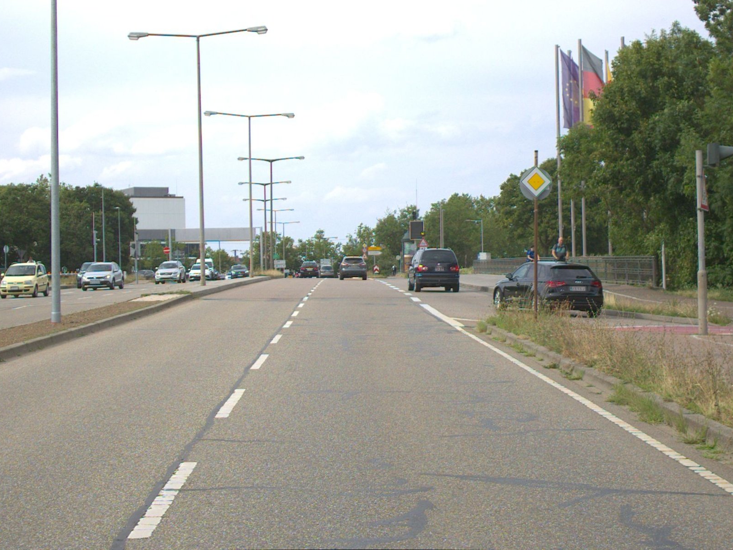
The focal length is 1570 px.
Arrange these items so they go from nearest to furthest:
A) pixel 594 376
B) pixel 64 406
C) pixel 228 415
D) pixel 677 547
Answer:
pixel 677 547
pixel 228 415
pixel 64 406
pixel 594 376

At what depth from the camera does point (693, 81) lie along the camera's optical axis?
4979 cm

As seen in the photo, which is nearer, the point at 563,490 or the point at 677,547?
the point at 677,547

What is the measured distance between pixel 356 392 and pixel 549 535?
27.6 ft

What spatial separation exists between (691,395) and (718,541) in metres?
5.78

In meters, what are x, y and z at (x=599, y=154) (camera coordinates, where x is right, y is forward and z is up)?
(8.20, 55.31, 4.23)

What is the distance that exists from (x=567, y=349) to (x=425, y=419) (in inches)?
299

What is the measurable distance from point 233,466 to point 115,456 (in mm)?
1090

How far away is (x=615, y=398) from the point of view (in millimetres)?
16563

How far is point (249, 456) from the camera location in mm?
11777

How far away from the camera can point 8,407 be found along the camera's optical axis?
1525cm

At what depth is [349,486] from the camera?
10392 mm

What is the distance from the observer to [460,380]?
18.5 meters

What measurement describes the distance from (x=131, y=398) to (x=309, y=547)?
26.7ft

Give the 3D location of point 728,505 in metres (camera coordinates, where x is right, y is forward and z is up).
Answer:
(2.25, 9.76, -1.42)

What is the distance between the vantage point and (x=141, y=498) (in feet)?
32.2

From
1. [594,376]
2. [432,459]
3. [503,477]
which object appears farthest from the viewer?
[594,376]

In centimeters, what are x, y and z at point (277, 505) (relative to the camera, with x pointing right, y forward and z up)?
(-54, 961, -140)

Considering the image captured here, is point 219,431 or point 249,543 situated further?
point 219,431

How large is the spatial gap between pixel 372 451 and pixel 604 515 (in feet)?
10.1

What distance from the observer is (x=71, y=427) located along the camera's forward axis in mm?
13612

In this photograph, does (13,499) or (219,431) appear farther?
(219,431)

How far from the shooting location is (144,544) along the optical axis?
8.28 meters
